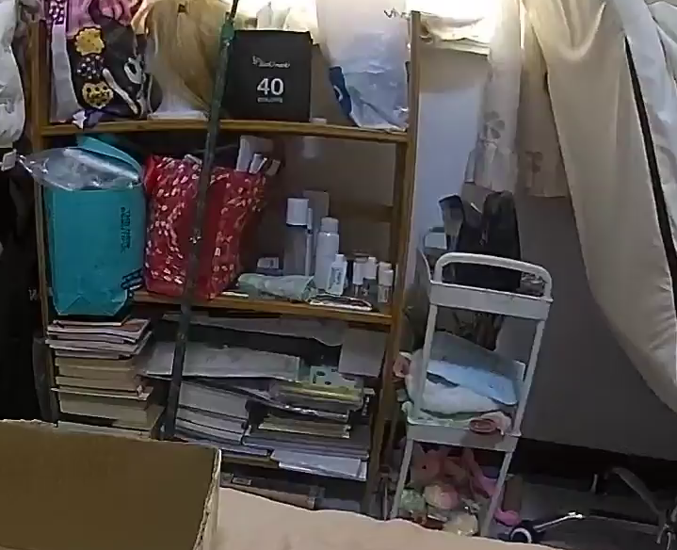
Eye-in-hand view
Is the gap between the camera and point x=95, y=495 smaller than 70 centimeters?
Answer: Yes.
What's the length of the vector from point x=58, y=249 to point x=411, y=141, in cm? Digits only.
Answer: 64.1
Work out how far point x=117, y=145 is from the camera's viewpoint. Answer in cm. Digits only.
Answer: 99.3
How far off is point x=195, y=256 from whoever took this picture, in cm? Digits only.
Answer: 94.4
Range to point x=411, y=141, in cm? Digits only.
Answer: 95.8
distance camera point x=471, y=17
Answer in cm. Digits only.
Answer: 105.6
